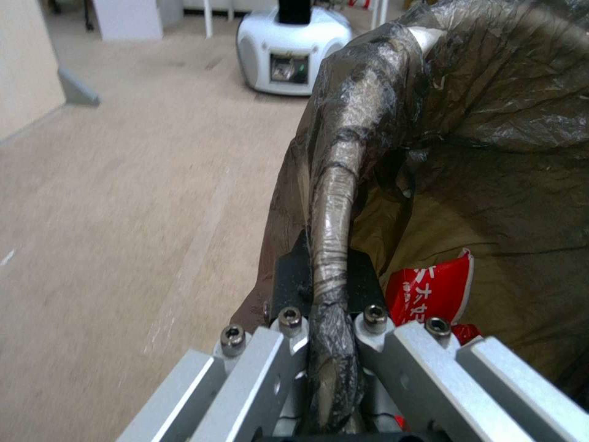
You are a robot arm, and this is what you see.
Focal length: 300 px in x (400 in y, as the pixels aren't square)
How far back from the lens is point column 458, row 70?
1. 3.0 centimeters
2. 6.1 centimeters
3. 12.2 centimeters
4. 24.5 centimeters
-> 3
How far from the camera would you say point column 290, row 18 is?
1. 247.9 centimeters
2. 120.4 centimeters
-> 2
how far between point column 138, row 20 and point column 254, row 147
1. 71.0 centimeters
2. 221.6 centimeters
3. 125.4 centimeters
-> 3
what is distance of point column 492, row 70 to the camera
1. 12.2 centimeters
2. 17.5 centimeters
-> 1
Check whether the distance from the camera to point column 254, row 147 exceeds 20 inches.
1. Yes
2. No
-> 1
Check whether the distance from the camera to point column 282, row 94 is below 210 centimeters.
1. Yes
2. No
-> 1
